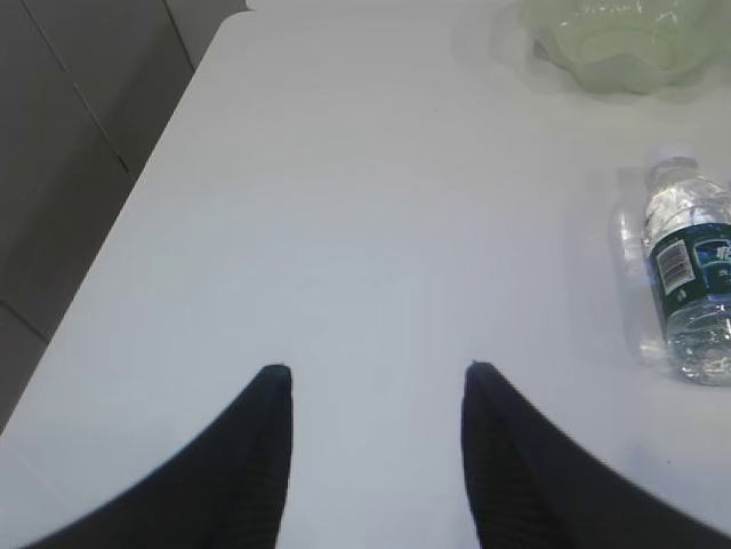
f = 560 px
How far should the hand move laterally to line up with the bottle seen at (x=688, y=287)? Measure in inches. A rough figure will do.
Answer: 7in right.
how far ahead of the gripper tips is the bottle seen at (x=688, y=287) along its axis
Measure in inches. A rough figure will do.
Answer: 8in.
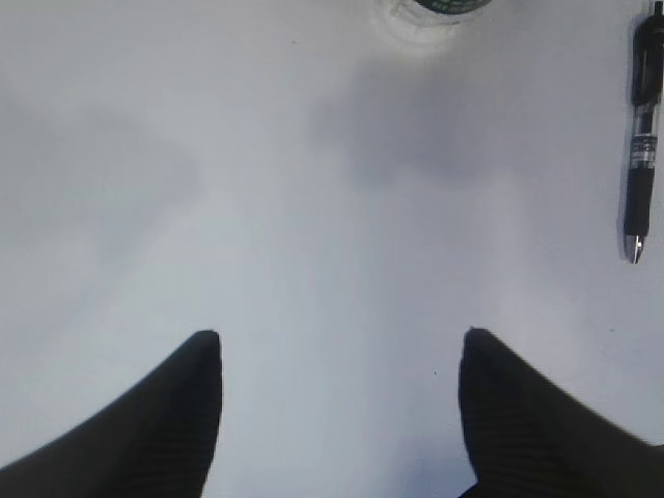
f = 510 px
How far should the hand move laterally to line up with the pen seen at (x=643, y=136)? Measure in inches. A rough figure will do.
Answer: 7in right.
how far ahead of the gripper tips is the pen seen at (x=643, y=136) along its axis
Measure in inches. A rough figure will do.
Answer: 8in.
